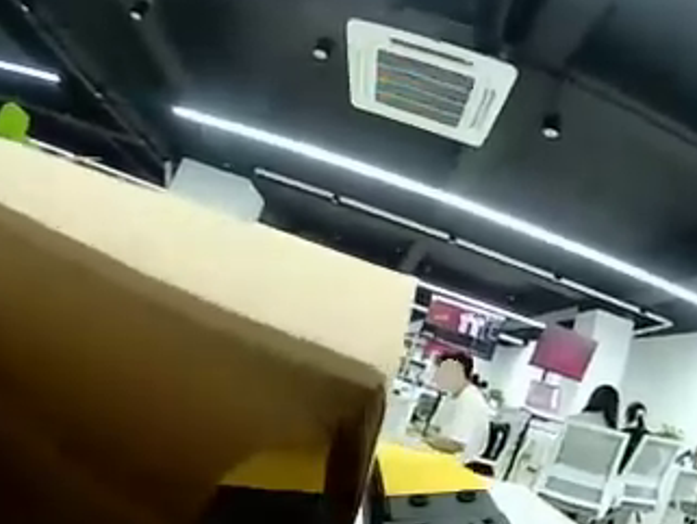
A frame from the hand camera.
Does the surface at (322, 114) lie beyond 2 m of the camera?
Options: Yes | No
Yes
What depth would a depth sensor at the camera report for the surface at (189, 183)?
Options: 10.4 m | 5.0 m
5.0 m
If I'm looking through this camera, how far away is the surface at (615, 301)?
Options: 9.6 m | 4.8 m
4.8 m
Give me the range from the camera to the surface at (100, 153).
Options: 2.2 m | 1.0 m | 10.1 m | 4.7 m
4.7 m
What's the z-distance of the surface at (53, 101) from the camera?
Options: 4.3 m | 2.1 m | 8.6 m
4.3 m
The surface at (676, 233) is further than the surface at (387, 48) by how much?
Options: 1.6 m | 0.8 m
0.8 m
Estimate the real-world distance between the surface at (100, 153) and the surface at (189, 183).
Options: 1.2 m | 0.3 m | 0.6 m
1.2 m
